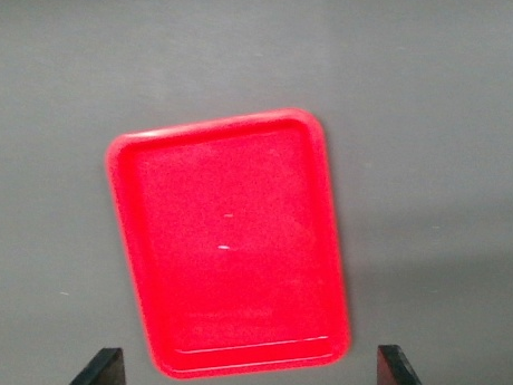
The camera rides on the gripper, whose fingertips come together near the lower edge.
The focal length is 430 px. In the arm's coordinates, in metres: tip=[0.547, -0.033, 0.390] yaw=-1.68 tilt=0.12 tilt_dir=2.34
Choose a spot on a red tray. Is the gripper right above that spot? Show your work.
Red tray: at (223, 200)
Spot straight below the gripper: (295, 205)
Error right in the picture ≈ -0.092 m
Error up in the picture ≈ 0.007 m
Picture right, in the arm's axes = (cos(yaw), sin(yaw)) = (cos(-1.68), sin(-1.68)) = (-0.109, -0.994)
Picture up, in the arm's axes = (-sin(yaw), cos(yaw)) = (0.994, -0.109)
Move = error right * picture right + error up * picture up = -0.092 * (-0.109, -0.994) + 0.007 * (0.994, -0.109) = (0.017, 0.091) m
Target = tip + move = (0.547, -0.033) + (0.017, 0.091) = (0.564, 0.058) m
Distance to move = sqrt(0.017^2 + 0.091^2) = 0.093 m
Lined up (within 0.02 m)? 0.093 >= 0.02, so no
